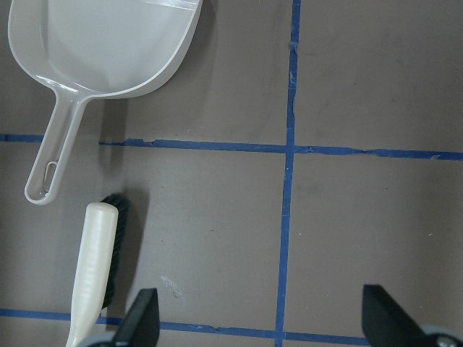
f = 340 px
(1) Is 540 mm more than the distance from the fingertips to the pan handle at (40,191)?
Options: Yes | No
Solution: Yes
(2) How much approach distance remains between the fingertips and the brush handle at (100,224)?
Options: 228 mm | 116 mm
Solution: 228 mm
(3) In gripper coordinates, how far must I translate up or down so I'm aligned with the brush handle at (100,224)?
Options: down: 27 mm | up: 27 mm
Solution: down: 27 mm
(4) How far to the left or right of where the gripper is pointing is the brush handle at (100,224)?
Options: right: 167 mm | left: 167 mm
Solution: left: 167 mm
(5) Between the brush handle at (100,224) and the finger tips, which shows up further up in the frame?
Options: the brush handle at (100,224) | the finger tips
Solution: the brush handle at (100,224)
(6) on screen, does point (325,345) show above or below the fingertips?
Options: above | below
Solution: below
